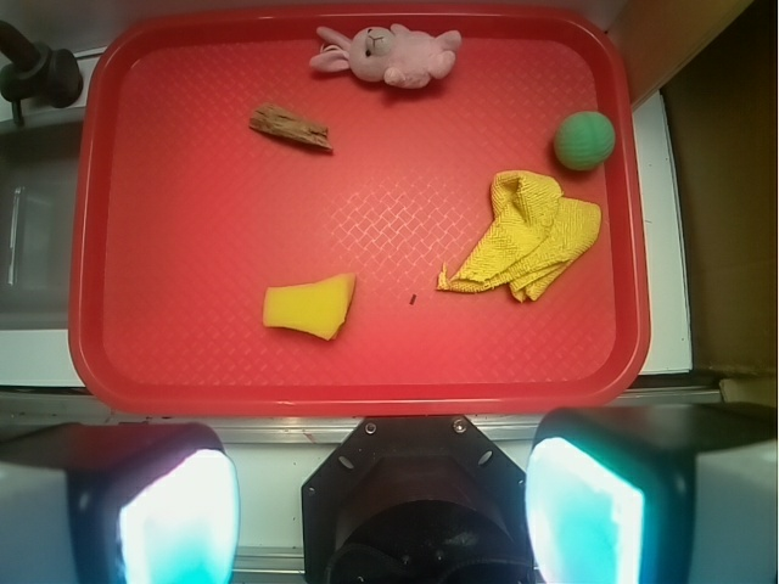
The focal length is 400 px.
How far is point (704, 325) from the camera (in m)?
0.292
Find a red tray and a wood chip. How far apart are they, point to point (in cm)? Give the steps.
Red tray: at (184, 243), depth ≈ 30.4 cm
Wood chip: at (290, 124), depth ≈ 29.2 cm
Difference in the image plane ≈ 12.0 cm
Depth difference = 30.4 - 29.2 = 1.2 cm
Distance = sqrt(difference in the image plane^2 + depth difference^2) = sqrt(12.0^2 + 1.2^2) = 12.1 cm
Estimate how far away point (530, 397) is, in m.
0.280
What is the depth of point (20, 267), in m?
0.331
